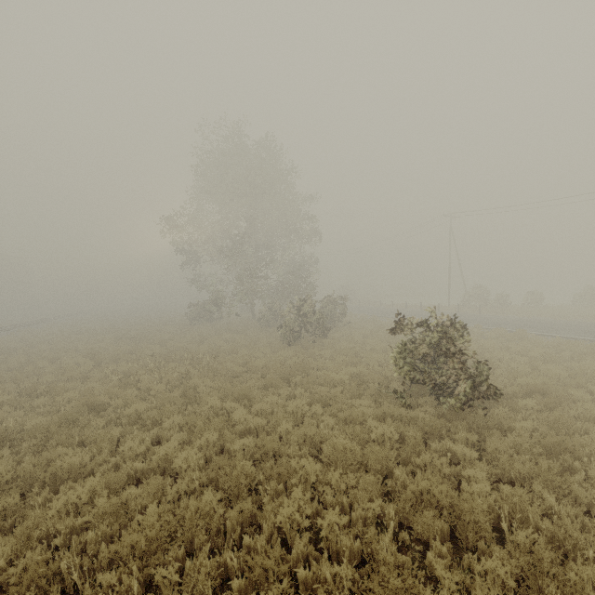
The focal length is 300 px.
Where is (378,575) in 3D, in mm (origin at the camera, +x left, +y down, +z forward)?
(-1114, 3800, 4074)

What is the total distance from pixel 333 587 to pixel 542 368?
11.7 metres

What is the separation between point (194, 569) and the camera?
4.07 meters

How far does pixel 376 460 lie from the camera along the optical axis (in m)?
5.88

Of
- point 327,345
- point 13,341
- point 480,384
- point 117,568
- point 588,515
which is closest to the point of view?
point 117,568

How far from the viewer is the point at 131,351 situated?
60.3 feet

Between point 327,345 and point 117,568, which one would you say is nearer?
point 117,568

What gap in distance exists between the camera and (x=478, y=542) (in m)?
4.35

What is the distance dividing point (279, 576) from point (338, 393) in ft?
19.0

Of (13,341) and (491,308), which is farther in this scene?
(491,308)

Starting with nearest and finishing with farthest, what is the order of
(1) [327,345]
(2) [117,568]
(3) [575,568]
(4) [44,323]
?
(3) [575,568] → (2) [117,568] → (1) [327,345] → (4) [44,323]

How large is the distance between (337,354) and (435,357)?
21.9 feet

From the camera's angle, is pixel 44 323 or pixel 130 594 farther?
pixel 44 323

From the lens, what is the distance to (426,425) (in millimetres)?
7406

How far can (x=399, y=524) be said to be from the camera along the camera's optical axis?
196 inches

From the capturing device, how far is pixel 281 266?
94.6 feet

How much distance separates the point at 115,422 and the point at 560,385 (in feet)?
48.6

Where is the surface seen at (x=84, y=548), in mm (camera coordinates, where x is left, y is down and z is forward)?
(3401, 3994, 4742)

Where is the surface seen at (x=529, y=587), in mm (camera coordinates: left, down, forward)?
(-3038, 3793, 3896)

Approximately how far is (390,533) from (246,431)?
191 inches

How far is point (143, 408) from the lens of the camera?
30.3 feet

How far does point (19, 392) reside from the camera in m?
11.9
